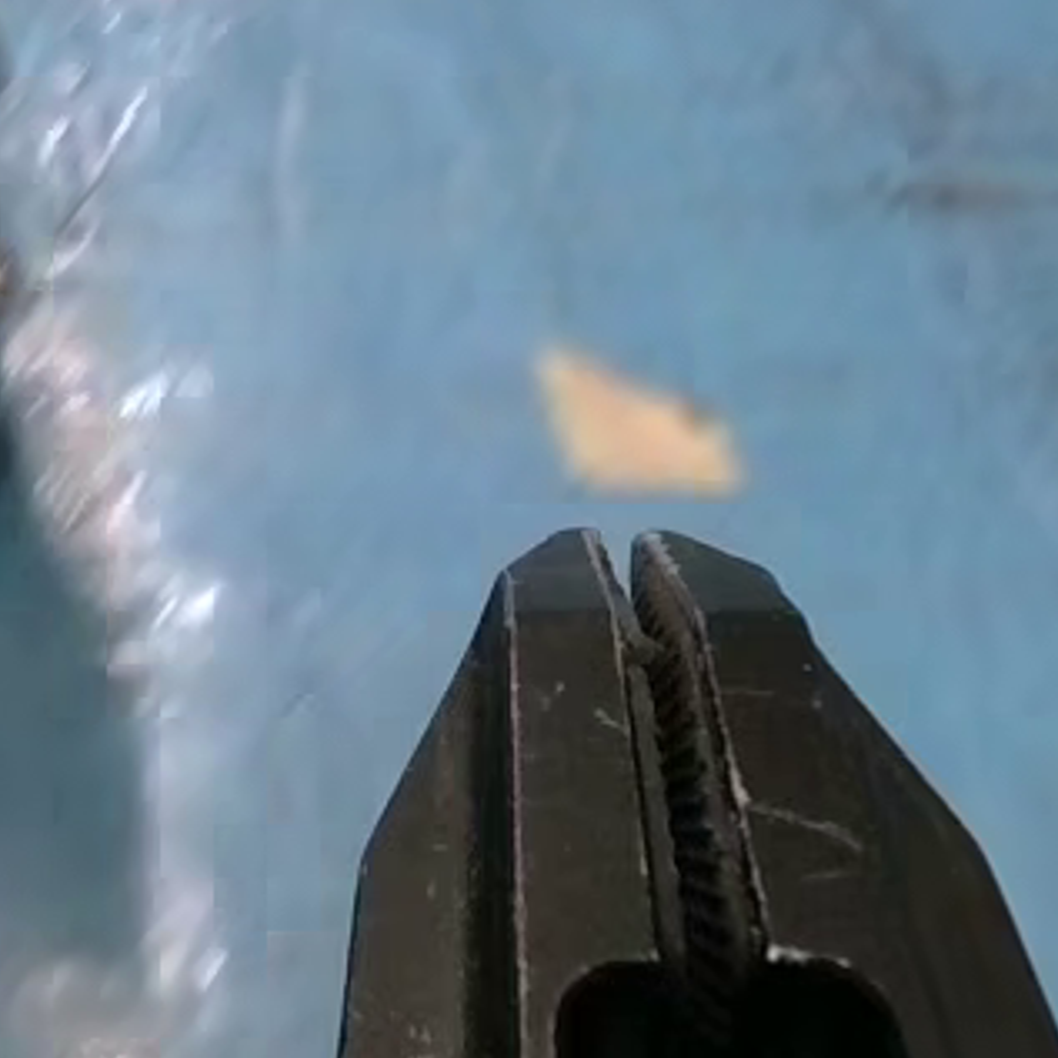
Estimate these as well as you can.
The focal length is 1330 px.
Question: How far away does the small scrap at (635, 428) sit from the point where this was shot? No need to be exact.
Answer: The depth is 18 cm.

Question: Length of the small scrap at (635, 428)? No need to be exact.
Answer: It's about 3 cm long.

